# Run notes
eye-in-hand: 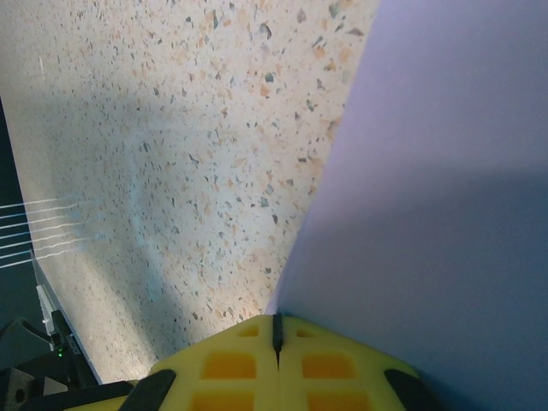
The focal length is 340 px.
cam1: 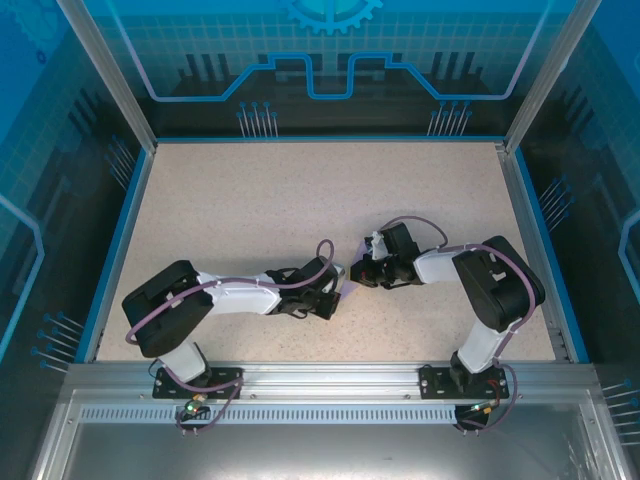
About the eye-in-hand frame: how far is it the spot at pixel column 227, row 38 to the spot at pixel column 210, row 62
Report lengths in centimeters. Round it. 1 cm
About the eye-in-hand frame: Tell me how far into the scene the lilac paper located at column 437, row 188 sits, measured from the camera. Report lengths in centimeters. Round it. 6 cm
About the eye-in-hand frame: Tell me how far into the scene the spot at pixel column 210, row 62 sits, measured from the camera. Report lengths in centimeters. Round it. 10 cm
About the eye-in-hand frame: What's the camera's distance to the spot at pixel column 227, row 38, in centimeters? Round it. 9 cm
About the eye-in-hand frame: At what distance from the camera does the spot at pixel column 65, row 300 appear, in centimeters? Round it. 42 cm
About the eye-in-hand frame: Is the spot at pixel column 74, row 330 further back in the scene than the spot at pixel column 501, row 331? yes
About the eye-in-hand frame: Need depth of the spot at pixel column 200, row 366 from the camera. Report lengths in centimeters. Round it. 6 cm
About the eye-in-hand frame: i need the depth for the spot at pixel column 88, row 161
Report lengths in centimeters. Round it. 21 cm
